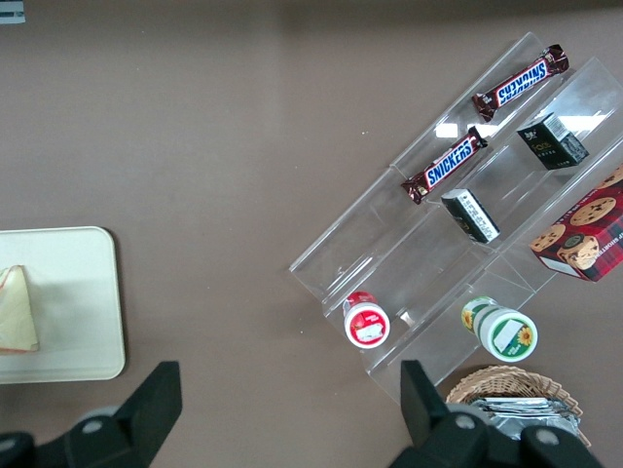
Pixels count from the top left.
**What's the 3D distance the point at (206, 303) to the tray @ (82, 292)? Round it. Don't use digits.**
Twenty centimetres

**What's the 3D distance the point at (438, 434) to the point at (527, 104)? Round it. Don't use digits.**
Sixty centimetres

**What's the 3D distance the point at (279, 42) to the point at (248, 124)? Round it. Don't use digits.**
Thirteen centimetres

**What's the 3D distance the point at (504, 92) to the point at (169, 259)? Round it. Don't use digits.**
Fifty-six centimetres

